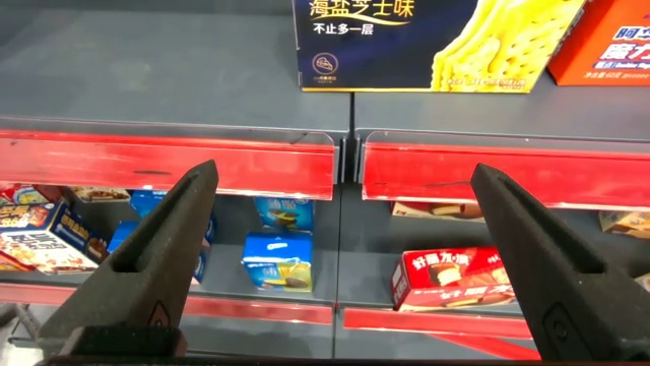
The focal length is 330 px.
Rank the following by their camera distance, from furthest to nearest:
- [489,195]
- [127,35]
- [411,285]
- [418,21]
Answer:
[411,285]
[127,35]
[418,21]
[489,195]

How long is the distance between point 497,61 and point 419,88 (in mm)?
50

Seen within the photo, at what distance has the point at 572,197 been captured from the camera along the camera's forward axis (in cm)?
22.2

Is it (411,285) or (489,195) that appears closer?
(489,195)

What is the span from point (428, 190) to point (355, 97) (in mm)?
82

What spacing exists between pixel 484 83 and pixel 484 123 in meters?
0.03

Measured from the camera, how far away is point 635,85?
0.766 feet

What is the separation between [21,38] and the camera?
287 millimetres

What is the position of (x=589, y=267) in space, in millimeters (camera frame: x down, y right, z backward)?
(21, 64, -79)

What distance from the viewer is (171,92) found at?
244mm

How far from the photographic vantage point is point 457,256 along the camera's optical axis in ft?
1.56

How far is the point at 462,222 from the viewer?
615 millimetres

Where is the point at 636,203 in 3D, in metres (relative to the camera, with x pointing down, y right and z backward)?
(0.015, 0.211, -0.221)

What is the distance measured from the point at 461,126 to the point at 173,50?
23.2 centimetres

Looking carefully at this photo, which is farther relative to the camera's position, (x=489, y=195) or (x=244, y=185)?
(x=244, y=185)

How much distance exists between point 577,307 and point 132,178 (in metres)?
0.26

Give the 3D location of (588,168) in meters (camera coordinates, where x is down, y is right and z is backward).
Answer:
(-0.009, 0.171, -0.210)

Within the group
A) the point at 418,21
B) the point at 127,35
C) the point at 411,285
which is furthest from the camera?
the point at 411,285

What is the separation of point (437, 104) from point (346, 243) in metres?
0.41

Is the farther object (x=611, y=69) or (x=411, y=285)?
(x=411, y=285)

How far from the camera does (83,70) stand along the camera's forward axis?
261 millimetres

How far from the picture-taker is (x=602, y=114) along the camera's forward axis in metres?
0.22

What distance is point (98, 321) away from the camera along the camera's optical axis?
0.06 metres
